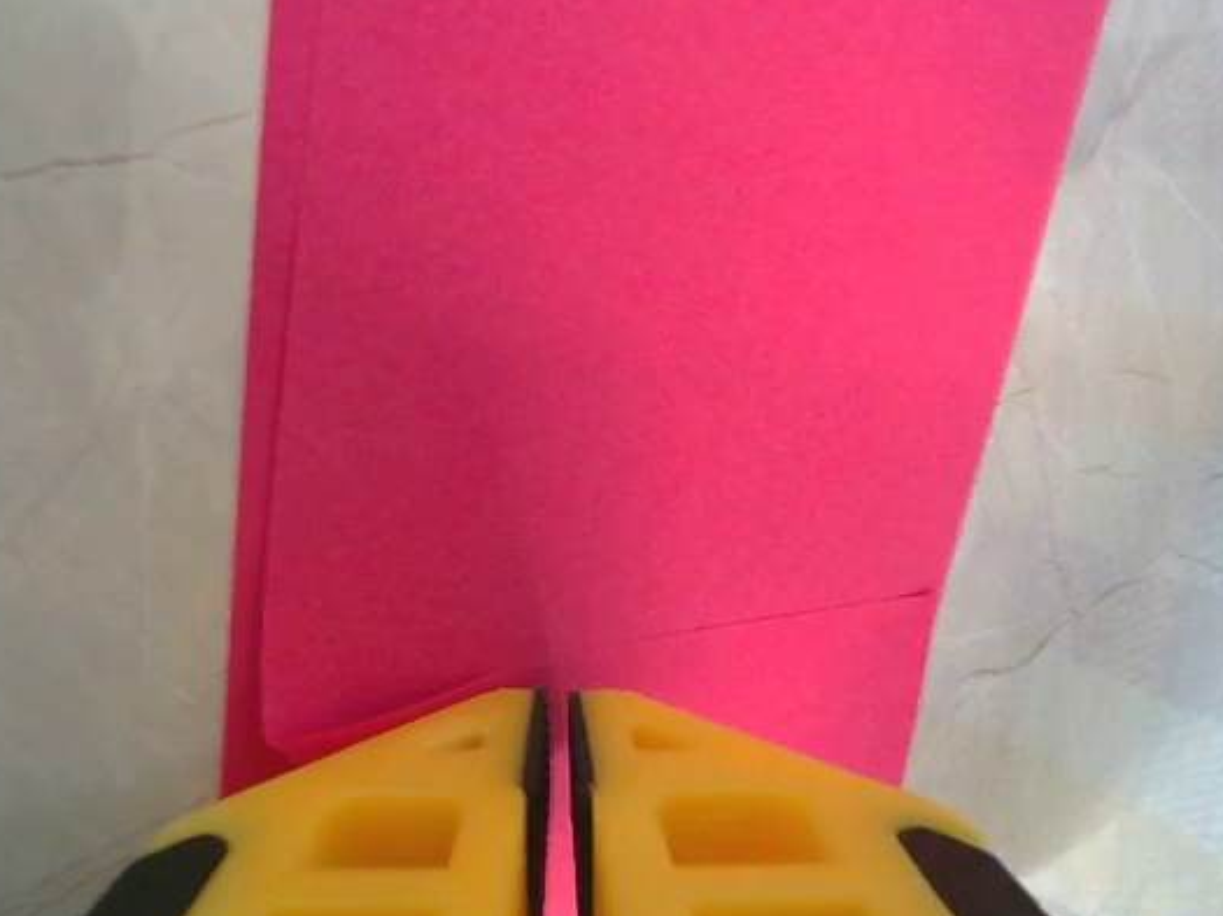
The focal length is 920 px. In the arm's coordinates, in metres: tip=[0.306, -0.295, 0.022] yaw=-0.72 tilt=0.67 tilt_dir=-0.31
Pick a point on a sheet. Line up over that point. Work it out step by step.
Sheet: pixel (681, 248)
Going straight down, the gripper lands at: (541, 723)
Gap right in the picture ≈ 0.016 m
Gap up in the picture ≈ 0.049 m
Picture right, in the arm's axes = (cos(yaw), sin(yaw)) = (cos(-0.72), sin(-0.72)) = (0.752, -0.659)
Picture up, in the arm's axes = (-sin(yaw), cos(yaw)) = (0.659, 0.752)
Move = gap right * picture right + gap up * picture up = 0.016 * (0.752, -0.659) + 0.049 * (0.659, 0.752) = (0.044, 0.026) m
Target = tip + move = (0.306, -0.295) + (0.044, 0.026) = (0.350, -0.269) m
Distance to move = sqrt(0.044^2 + 0.026^2) = 0.051 m
Already lined up (within 0.02 m)? 0.051 >= 0.02, so no
